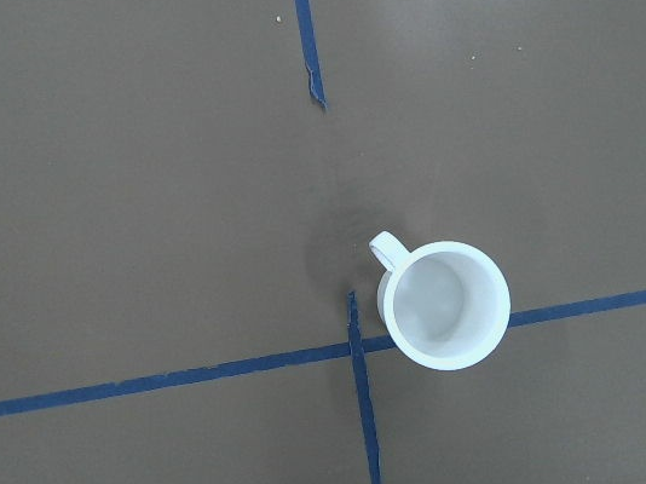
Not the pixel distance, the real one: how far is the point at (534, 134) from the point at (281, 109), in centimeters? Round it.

They're about 19 centimeters apart.

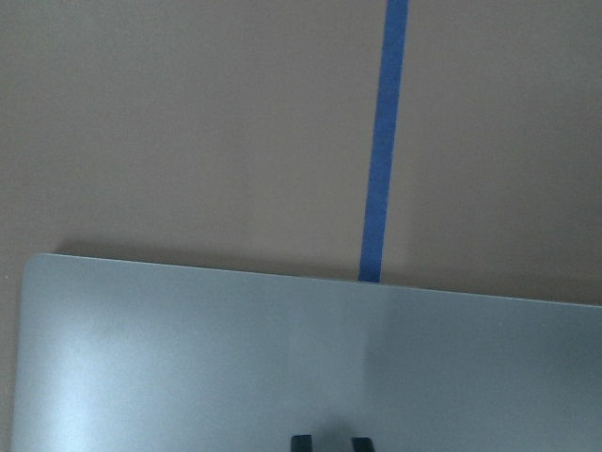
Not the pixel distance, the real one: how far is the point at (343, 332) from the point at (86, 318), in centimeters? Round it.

They're about 12 centimeters apart.

